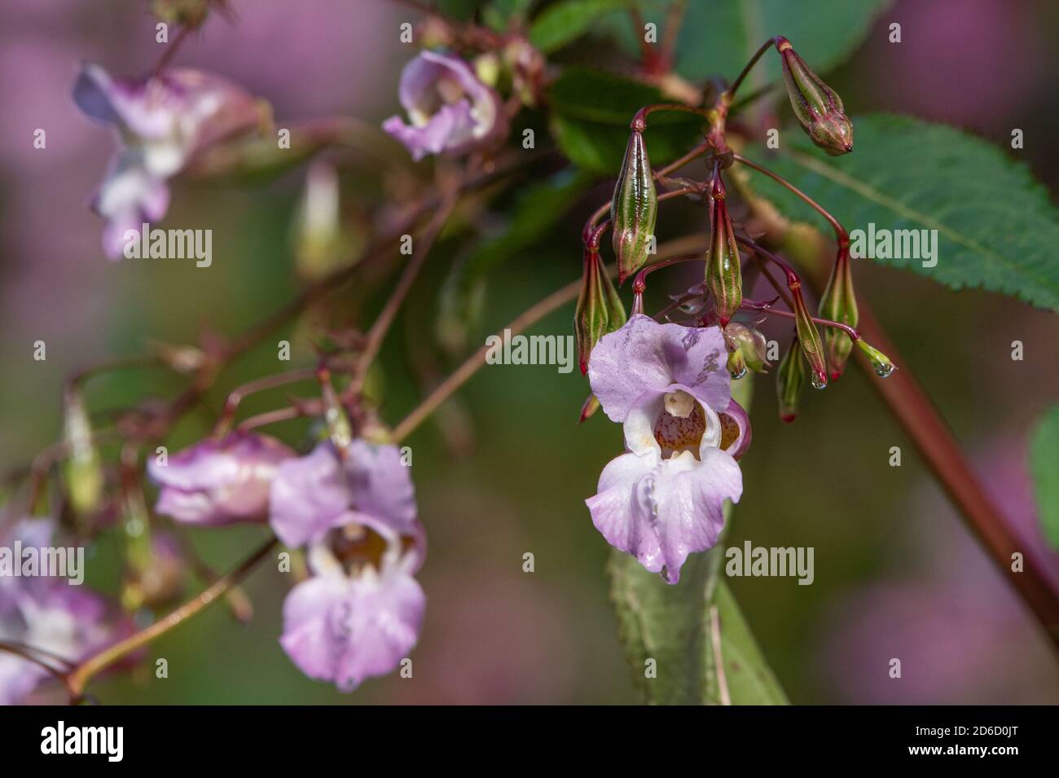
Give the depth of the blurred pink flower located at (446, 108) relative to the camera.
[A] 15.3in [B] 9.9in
[B] 9.9in
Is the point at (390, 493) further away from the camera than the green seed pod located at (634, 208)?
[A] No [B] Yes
[B] Yes
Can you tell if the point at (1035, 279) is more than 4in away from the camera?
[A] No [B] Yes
[B] Yes
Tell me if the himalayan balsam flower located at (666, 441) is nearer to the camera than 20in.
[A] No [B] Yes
[B] Yes
